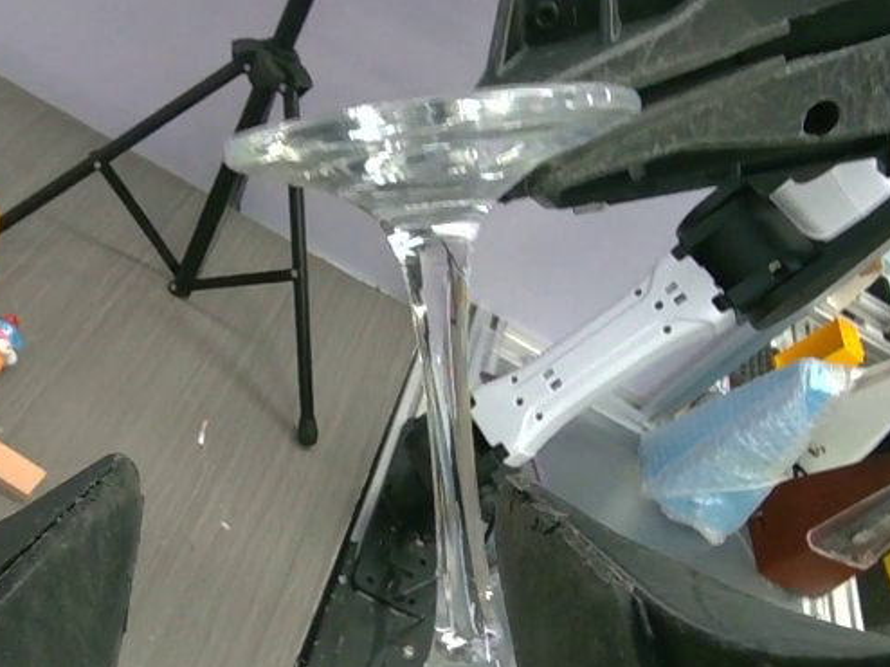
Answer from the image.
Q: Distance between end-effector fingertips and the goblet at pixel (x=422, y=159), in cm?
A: 6.4 cm
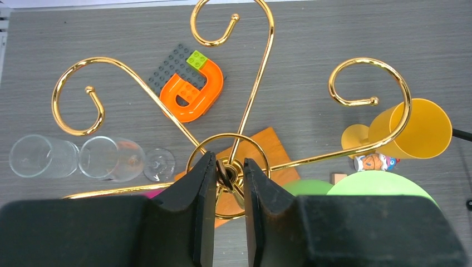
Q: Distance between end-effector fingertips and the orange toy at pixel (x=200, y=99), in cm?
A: 34.5 cm
